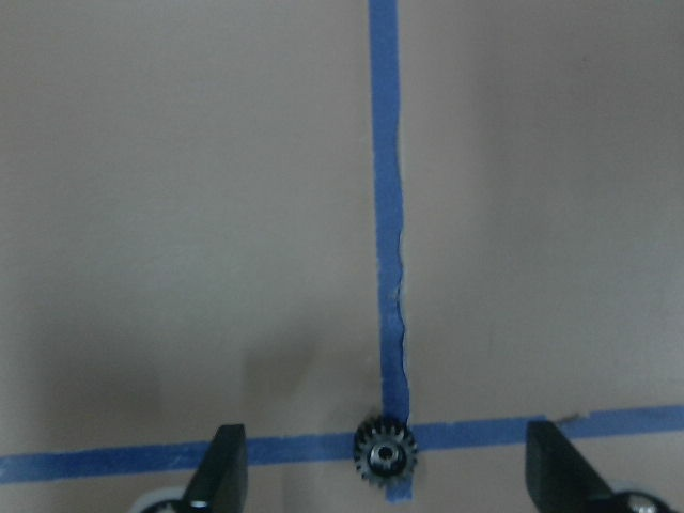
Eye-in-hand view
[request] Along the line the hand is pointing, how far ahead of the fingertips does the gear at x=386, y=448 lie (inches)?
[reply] 0.5
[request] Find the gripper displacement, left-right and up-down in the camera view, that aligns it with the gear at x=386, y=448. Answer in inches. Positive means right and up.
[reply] +0.1, -0.4
